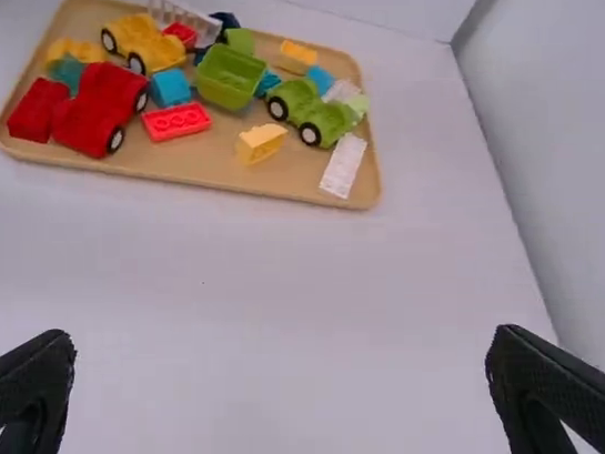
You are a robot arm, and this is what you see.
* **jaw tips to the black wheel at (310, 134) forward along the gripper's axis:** 38.9 centimetres
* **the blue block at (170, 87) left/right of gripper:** left
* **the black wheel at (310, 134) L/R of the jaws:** right
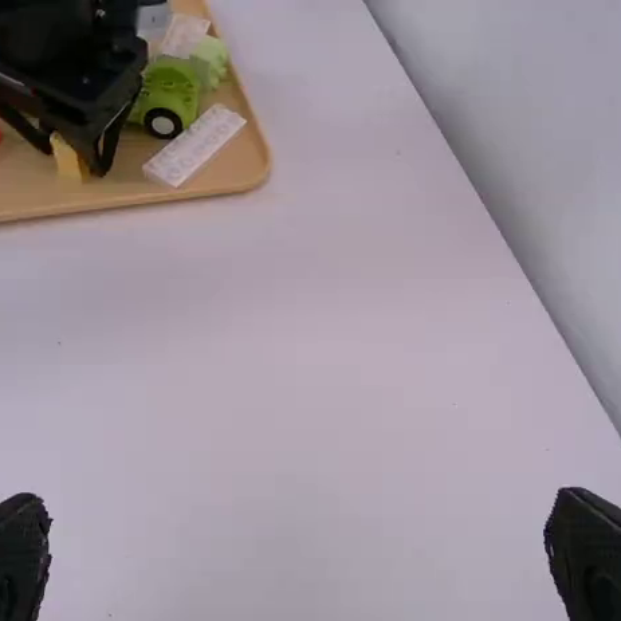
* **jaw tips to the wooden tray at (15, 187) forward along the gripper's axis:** 30.4 centimetres
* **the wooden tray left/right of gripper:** left
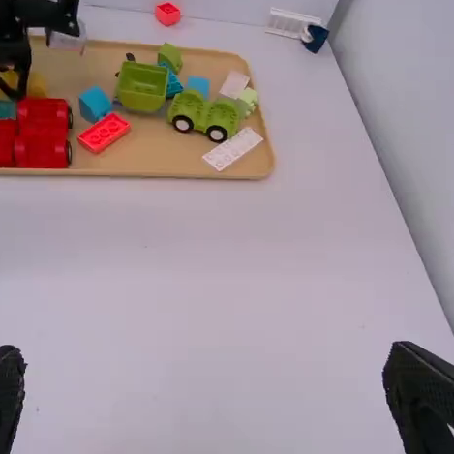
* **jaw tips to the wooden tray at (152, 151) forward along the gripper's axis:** 41.8 centimetres
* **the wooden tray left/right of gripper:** left
